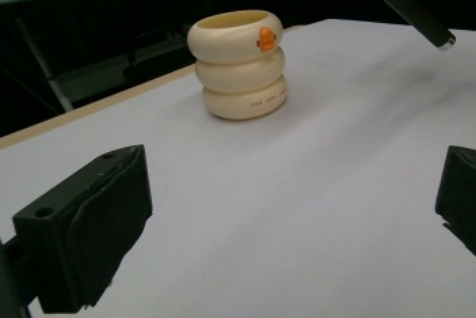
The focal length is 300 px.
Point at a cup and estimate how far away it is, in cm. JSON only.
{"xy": [233, 38], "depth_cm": 28.3}
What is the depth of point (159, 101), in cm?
40.6
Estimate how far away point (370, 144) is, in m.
0.276
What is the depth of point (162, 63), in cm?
123.1
